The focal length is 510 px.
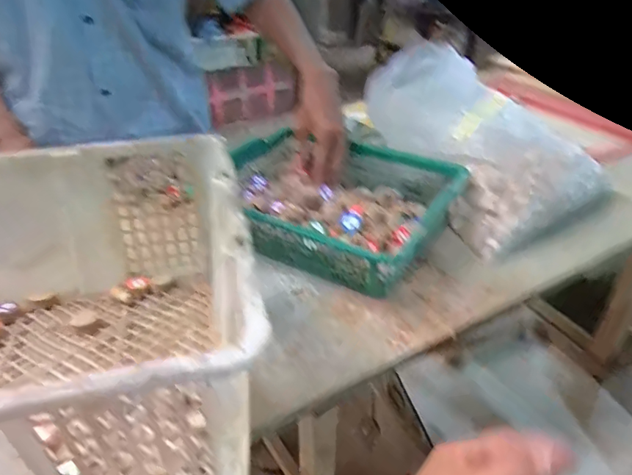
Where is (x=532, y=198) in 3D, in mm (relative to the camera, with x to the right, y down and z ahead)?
(261, -47, 612)

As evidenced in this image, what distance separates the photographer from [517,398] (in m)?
1.079

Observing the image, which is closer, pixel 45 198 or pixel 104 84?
pixel 45 198

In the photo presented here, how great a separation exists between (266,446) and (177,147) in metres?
0.834

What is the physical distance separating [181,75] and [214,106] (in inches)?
75.73

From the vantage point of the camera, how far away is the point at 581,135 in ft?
3.584

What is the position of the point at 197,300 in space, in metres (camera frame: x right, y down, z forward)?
(-0.130, 0.068, 0.554)

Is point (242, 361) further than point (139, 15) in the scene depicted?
No

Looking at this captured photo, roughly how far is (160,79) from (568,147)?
0.624 meters

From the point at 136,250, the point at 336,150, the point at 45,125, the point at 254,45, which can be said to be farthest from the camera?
the point at 254,45

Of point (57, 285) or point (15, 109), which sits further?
point (15, 109)

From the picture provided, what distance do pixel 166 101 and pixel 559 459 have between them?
0.975 m

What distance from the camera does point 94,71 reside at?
74.6 cm

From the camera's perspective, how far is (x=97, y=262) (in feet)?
1.951

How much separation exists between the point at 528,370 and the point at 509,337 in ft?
0.270

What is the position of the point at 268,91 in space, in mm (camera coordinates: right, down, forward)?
(-266, -813, 2836)

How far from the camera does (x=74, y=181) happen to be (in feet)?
1.680

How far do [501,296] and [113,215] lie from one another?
1.439 feet

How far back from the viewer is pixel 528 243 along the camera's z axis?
2.037 feet

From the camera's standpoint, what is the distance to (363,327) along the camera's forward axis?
1.724ft

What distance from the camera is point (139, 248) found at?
0.571m

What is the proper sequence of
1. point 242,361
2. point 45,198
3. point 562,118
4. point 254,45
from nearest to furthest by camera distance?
point 242,361 < point 45,198 < point 562,118 < point 254,45

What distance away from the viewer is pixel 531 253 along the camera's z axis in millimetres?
615
